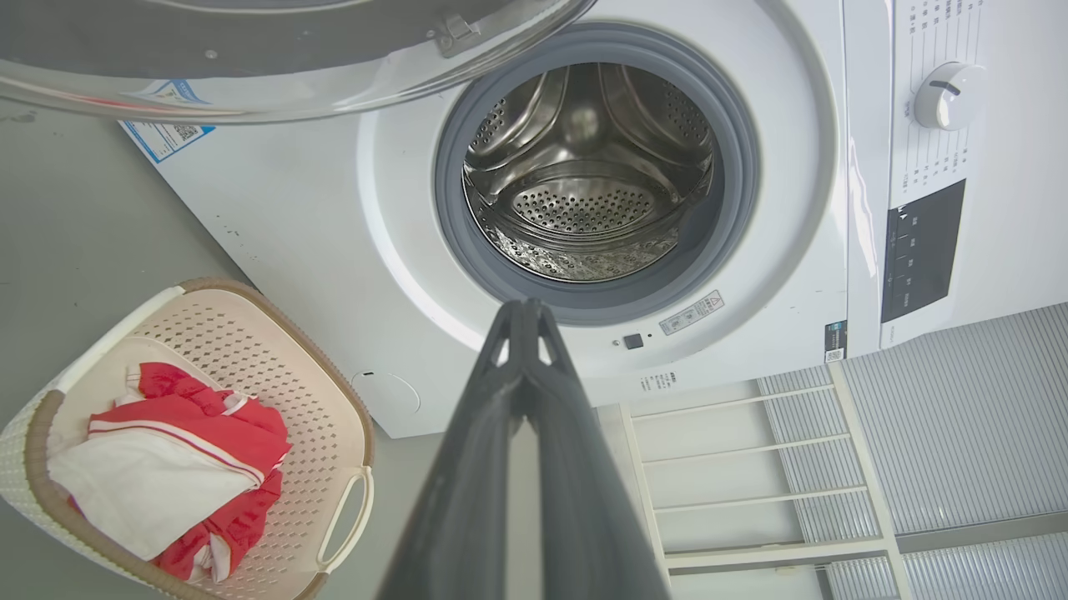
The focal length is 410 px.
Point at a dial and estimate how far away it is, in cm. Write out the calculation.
Location: (951, 97)
Endpoints: (945, 129), (955, 62)
Size in pixels = √((955 − 945)² + (129 − 62)²) = 68 px
Actual size ≈ 5.6 cm
Depth = focal length × actual size ÷ size in pixels = 410 × 5.6 ÷ 68 = 33.8 cm
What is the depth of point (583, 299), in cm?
55.2
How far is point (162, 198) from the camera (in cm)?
50.0
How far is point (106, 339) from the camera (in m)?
0.286
